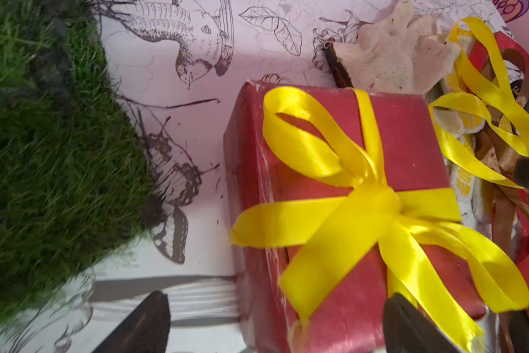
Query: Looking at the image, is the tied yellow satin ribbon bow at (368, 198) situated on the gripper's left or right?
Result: Should be right.
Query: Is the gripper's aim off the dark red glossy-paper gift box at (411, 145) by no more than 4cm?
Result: no
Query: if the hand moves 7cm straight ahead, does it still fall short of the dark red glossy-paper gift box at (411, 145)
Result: yes
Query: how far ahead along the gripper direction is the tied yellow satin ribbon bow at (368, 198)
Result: 37mm or so.
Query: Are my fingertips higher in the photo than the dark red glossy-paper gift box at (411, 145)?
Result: No.
